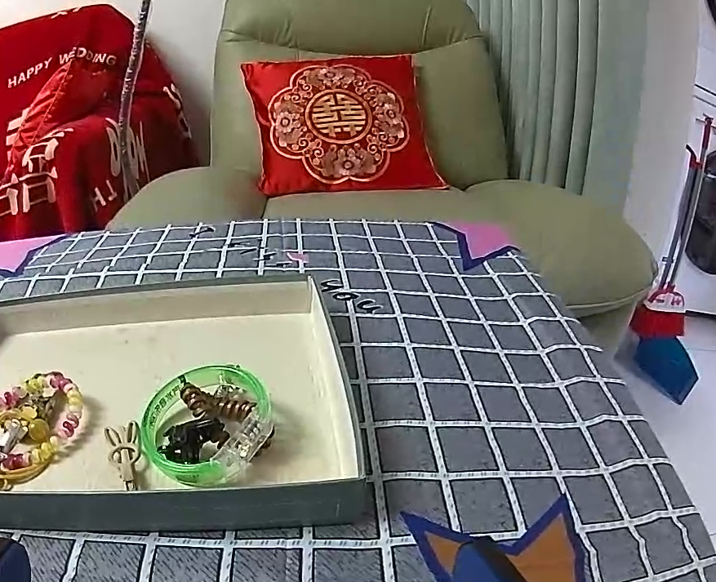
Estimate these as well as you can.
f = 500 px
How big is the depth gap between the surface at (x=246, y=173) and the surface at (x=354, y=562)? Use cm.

It's 88.6 centimetres farther away.

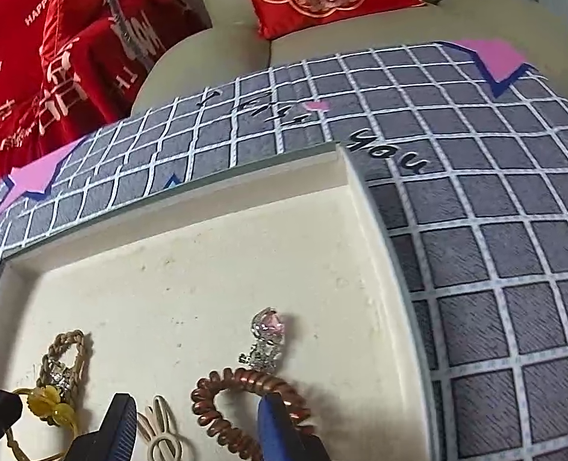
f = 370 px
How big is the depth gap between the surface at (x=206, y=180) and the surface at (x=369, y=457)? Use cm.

It's 9.7 centimetres farther away.

